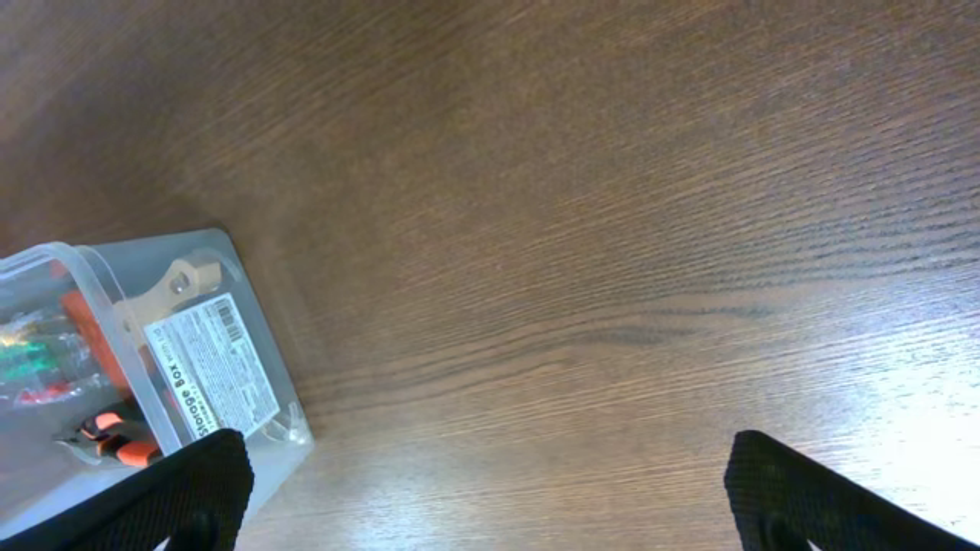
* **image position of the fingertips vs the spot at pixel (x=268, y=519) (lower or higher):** higher
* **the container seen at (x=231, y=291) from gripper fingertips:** 26.3 cm
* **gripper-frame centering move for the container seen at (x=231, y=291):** left 15.8 cm, down 6.6 cm
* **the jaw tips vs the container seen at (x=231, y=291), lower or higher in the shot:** lower
